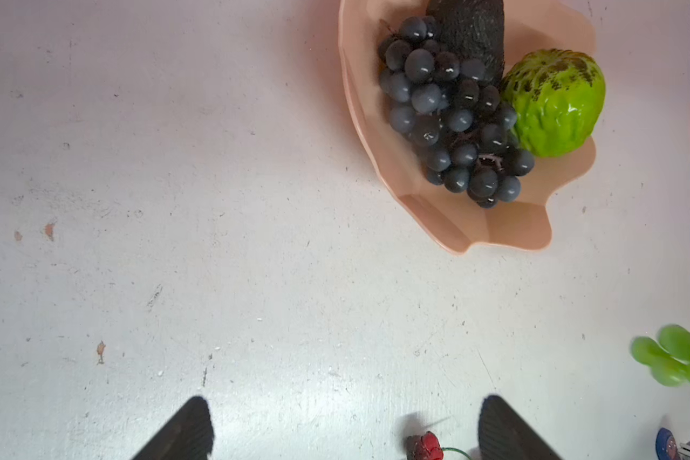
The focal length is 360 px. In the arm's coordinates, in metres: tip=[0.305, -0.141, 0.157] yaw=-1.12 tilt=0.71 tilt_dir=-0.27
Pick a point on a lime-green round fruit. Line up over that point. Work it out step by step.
Lime-green round fruit: pixel (552, 87)
Going straight down, the gripper lands at: (220, 314)
Error right in the image ≈ 0.202 m
Error up in the image ≈ 0.139 m
Image right, in the arm's axes = (cos(yaw), sin(yaw)) = (cos(-1.12), sin(-1.12)) = (0.436, -0.900)
Image up, in the arm's axes = (-sin(yaw), cos(yaw)) = (0.900, 0.436)
Move = error right × image right + error up × image up = 0.202 × (0.436, -0.900) + 0.139 × (0.900, 0.436) = (0.213, -0.121) m
New position = tip + move = (0.305, -0.141) + (0.213, -0.121) = (0.518, -0.262) m
Length of the move = √(0.213² + (-0.121)²) = 0.245 m
Lined up already (within 0.02 m)? 0.245 ≥ 0.02, so no
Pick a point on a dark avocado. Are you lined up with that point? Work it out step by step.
Dark avocado: pixel (465, 4)
Going straight down, the gripper lands at: (220, 314)
Error right in the image ≈ 0.147 m
Error up in the image ≈ 0.191 m
Image right, in the arm's axes = (cos(yaw), sin(yaw)) = (cos(-1.12), sin(-1.12)) = (0.436, -0.900)
Image up, in the arm's axes = (-sin(yaw), cos(yaw)) = (0.900, 0.436)
Move = error right × image right + error up × image up = 0.147 × (0.436, -0.900) + 0.191 × (0.900, 0.436) = (0.236, -0.049) m
New position = tip + move = (0.305, -0.141) + (0.236, -0.049) = (0.541, -0.190) m
Length of the move = √(0.236² + (-0.049)²) = 0.241 m
Lined up (within 0.02 m)? 0.241 ≥ 0.02, so no
